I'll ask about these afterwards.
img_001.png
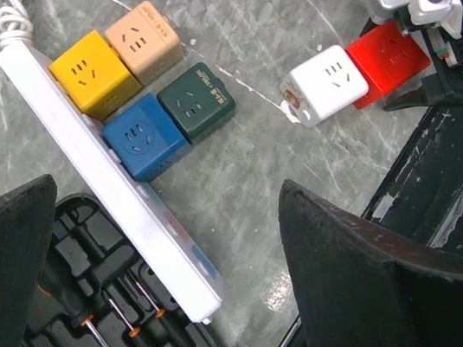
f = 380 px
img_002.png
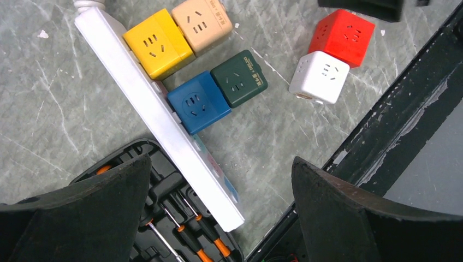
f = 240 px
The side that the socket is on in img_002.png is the right.
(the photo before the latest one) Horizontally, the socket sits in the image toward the left.
